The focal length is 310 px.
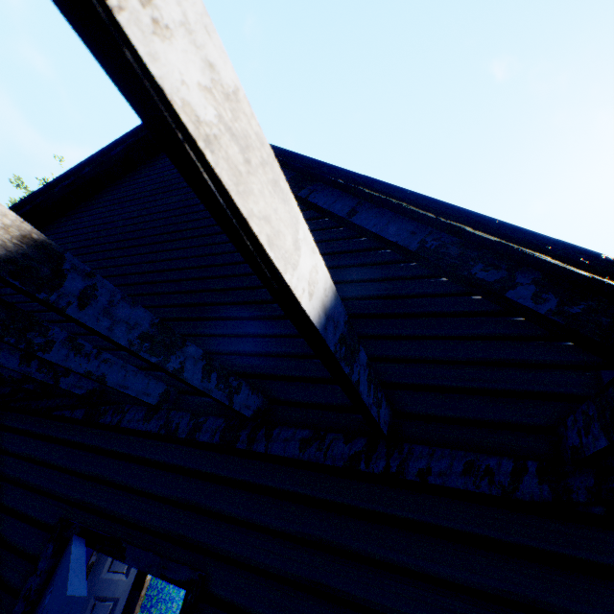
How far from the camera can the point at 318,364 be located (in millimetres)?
2064

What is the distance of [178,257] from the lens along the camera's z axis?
135 inches

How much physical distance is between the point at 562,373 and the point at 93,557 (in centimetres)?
550

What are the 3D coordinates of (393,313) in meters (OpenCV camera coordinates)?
(0.59, 0.04, 2.08)

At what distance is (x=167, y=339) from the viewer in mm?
1297

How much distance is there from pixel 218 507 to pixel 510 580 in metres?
1.44

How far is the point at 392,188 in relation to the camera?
2.03m

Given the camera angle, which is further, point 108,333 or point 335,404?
point 335,404

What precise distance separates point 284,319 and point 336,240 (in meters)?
0.86

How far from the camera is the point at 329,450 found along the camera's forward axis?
168 cm

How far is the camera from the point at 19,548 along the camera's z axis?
2076 mm

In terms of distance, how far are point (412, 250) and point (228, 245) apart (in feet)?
6.69

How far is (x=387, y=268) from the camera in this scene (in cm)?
231

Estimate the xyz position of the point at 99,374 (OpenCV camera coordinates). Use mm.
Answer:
(-1229, 400, 1816)

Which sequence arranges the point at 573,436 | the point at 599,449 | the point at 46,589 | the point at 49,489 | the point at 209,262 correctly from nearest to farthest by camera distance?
the point at 599,449 → the point at 573,436 → the point at 46,589 → the point at 49,489 → the point at 209,262

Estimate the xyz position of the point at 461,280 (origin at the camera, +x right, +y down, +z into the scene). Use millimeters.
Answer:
(822, -140, 1628)

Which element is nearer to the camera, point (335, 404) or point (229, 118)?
point (229, 118)

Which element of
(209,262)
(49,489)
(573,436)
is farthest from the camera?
(209,262)

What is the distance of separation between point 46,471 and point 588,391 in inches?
141

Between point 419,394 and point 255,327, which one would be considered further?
point 255,327

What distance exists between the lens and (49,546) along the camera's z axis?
6.53ft

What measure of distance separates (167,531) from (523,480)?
6.24 feet

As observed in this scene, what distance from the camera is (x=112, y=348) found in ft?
9.60
